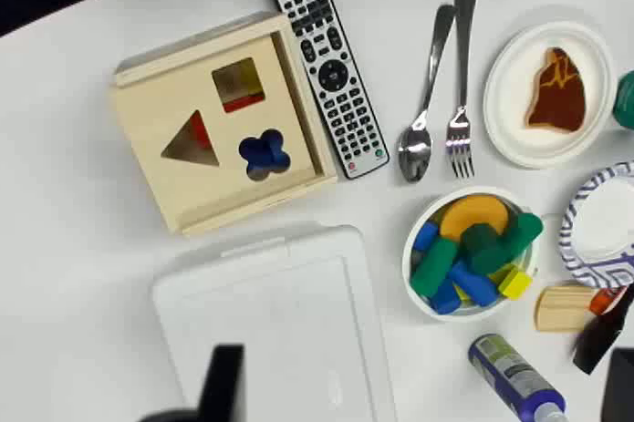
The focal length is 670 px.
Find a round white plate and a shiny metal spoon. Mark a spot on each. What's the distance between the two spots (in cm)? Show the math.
Round white plate: at (536, 146), depth ≈ 73.0 cm
Shiny metal spoon: at (415, 137), depth ≈ 69.1 cm
Offset in the image plane ≈ 13.9 cm
Depth offset = 73.0 - 69.1 = 3.9 cm
Straight-line distance = √(offset in the image plane² + depth offset²) = √(13.9² + 3.9²) = 14.4 cm
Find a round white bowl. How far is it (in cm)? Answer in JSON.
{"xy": [463, 314], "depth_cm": 73.9}
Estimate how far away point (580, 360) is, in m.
0.840
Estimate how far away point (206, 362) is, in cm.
63.8
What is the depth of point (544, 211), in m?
0.767
